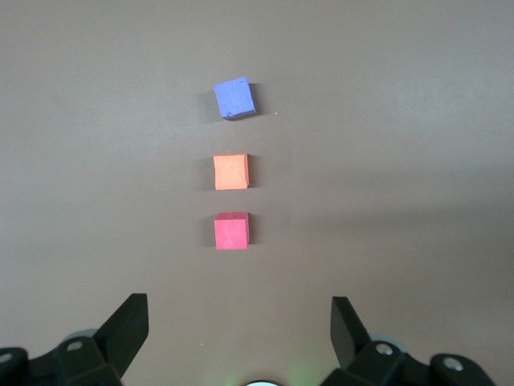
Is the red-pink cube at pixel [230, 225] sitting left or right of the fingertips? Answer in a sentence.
The red-pink cube at pixel [230, 225] is positioned to the gripper's left.
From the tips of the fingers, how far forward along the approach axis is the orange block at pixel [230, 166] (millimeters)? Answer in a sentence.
Along where the gripper points, the separation between its tips and the orange block at pixel [230, 166] is 418 millimeters.
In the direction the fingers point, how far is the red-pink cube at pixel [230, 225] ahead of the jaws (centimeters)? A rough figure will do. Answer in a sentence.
The approach depth from the fingertips to the red-pink cube at pixel [230, 225] is about 43 centimeters.
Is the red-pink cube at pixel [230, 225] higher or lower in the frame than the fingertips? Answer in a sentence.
The red-pink cube at pixel [230, 225] is higher in the frame.
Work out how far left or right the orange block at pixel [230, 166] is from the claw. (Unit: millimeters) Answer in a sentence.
I need to move sideways to line up with the orange block at pixel [230, 166], and the move is 43 millimeters left.
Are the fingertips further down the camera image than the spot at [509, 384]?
No.
